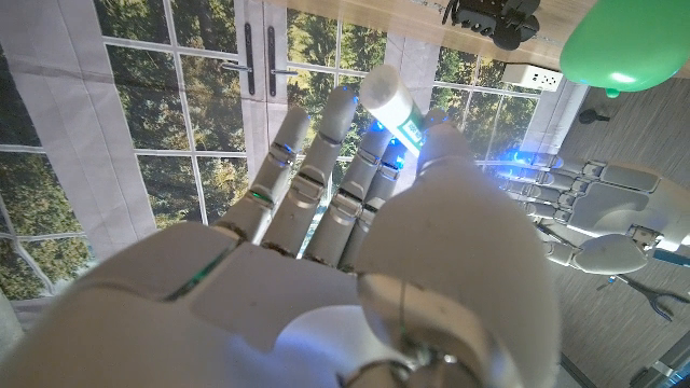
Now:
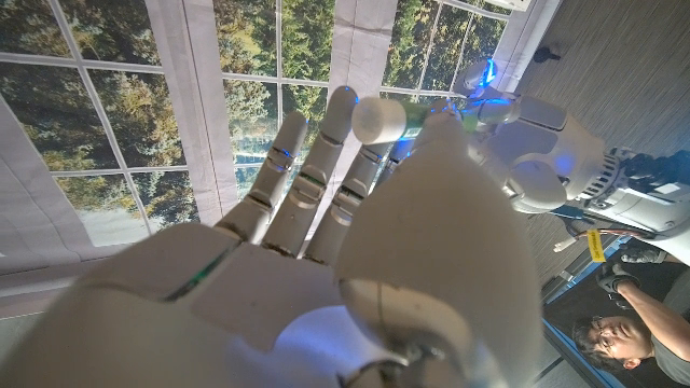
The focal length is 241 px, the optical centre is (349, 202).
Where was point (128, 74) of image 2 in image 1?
[222, 159]
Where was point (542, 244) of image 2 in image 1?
[621, 322]
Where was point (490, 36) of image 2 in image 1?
[522, 111]
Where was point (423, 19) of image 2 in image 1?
[455, 105]
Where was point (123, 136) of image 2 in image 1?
[210, 202]
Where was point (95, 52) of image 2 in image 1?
[204, 145]
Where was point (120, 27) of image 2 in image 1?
[223, 128]
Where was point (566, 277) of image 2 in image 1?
[663, 370]
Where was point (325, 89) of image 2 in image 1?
hidden
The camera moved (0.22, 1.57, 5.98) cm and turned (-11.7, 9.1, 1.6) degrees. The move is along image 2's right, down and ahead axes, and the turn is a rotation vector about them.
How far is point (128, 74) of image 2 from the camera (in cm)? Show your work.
In image 1: (222, 159)
Lens distortion: small, but non-square pixels can throw off triangulation
Depth ≈ 43.0 cm
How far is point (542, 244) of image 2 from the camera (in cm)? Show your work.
In image 1: (621, 322)
Lens distortion: small, but non-square pixels can throw off triangulation
Depth ≈ 171.5 cm
